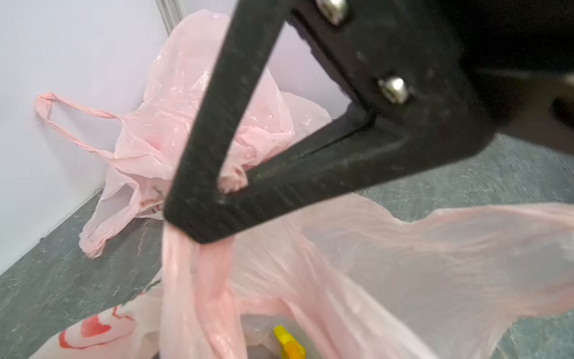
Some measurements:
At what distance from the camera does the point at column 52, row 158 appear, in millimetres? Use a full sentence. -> The point at column 52, row 158 has a depth from the camera of 539 millimetres.
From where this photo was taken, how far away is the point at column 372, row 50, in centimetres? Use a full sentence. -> In this image, the depth of the point at column 372, row 50 is roughly 6.3 centimetres.
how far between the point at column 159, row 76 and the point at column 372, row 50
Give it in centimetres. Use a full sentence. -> The distance separating the point at column 159, row 76 and the point at column 372, row 50 is roughly 58.8 centimetres.
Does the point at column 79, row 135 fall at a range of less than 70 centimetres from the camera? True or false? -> true
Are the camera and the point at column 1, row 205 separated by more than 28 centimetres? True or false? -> true
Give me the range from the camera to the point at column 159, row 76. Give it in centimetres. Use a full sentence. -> Seen from the camera, the point at column 159, row 76 lies at a depth of 57.8 centimetres.
